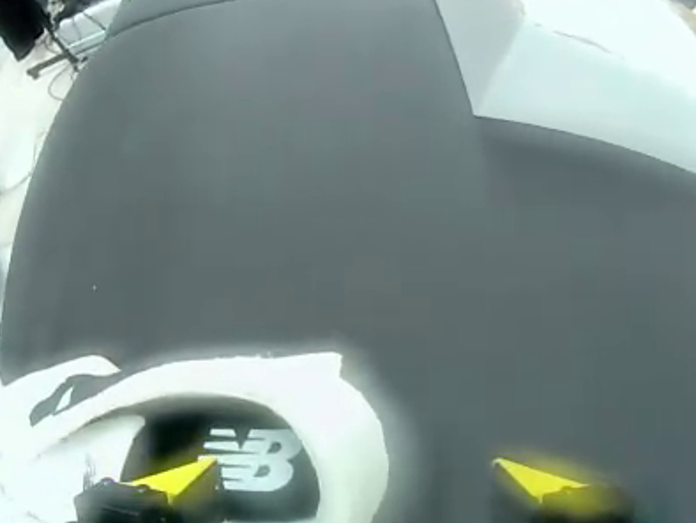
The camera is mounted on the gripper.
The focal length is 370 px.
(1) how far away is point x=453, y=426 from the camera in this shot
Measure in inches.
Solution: 7.5 in, roughly.
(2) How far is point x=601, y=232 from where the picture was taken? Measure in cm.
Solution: It's 23.4 cm away.
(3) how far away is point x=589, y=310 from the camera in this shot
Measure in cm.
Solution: Close to 21.4 cm.
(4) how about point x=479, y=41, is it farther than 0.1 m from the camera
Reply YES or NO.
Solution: YES
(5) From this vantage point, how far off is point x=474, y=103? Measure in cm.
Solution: Its depth is about 25.8 cm.
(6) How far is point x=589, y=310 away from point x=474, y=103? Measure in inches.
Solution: Estimated: 6.8 in.
